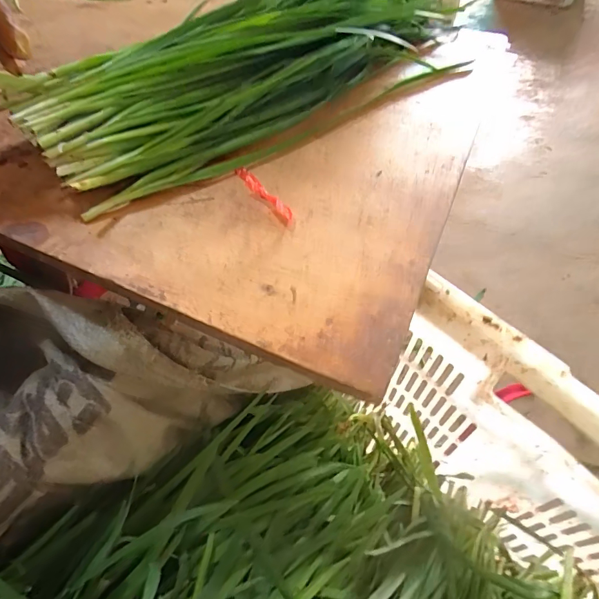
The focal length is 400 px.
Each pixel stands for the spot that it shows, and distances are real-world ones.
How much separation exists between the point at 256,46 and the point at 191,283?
8.38 inches

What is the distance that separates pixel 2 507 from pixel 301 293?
209 millimetres

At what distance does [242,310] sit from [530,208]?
122.7cm

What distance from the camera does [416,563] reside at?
36.6 cm

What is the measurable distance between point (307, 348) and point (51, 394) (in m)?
0.174

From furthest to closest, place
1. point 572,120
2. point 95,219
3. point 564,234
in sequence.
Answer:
point 572,120, point 564,234, point 95,219

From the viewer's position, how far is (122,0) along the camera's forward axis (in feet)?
1.649

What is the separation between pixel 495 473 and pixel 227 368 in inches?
10.69

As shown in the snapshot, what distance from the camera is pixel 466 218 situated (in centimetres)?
111.9

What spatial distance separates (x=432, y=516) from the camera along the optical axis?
398 millimetres

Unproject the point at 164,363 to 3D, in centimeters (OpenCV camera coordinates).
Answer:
(-9.0, 4.2, 26.8)

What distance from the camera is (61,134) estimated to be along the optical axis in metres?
0.260

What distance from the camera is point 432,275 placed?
1.063 feet

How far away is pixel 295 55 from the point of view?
328 millimetres

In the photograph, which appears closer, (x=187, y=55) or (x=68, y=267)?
(x=68, y=267)

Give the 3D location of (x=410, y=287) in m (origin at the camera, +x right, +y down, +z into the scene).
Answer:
(0.067, -0.007, 0.243)

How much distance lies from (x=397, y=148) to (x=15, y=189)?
0.968 feet

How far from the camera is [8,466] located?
0.234 meters

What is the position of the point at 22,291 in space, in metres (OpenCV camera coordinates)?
(-0.200, -0.006, 0.287)

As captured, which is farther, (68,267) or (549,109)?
(549,109)

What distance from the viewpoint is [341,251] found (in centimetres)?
26.0

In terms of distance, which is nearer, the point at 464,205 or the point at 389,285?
the point at 389,285

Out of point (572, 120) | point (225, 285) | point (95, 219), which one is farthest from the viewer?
point (572, 120)
